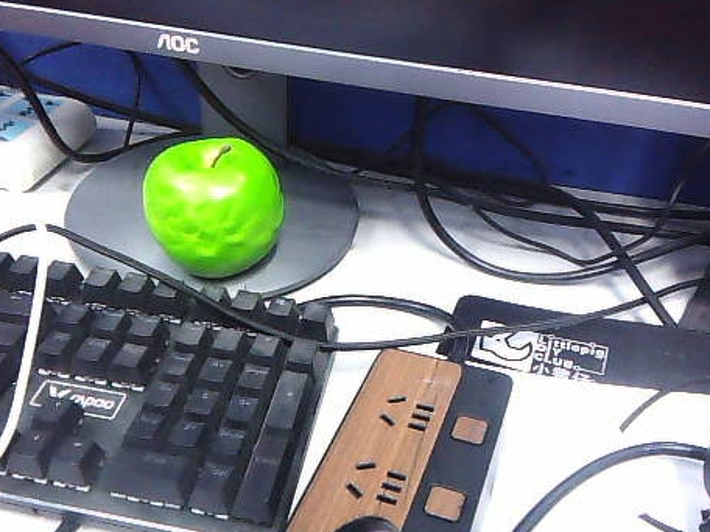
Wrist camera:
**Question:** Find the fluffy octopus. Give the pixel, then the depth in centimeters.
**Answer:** no fluffy octopus in view

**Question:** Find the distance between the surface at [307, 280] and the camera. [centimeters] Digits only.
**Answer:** 44

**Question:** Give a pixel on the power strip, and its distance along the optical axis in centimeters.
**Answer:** [380, 490], 29 cm

